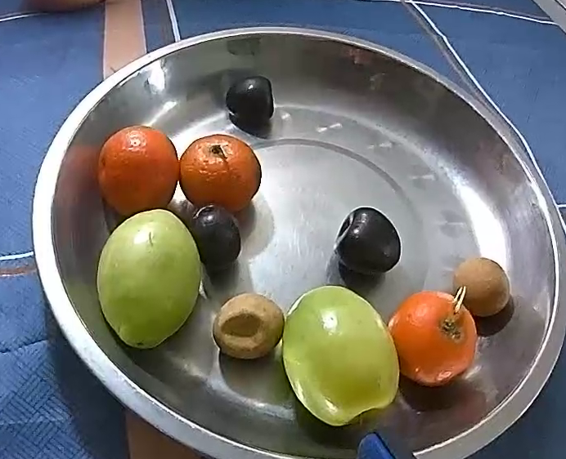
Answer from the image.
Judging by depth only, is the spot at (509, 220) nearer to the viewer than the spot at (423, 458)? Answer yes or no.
No.

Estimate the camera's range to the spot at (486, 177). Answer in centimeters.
25.3 centimetres.

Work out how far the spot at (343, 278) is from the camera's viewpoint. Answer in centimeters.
22.2 centimetres.

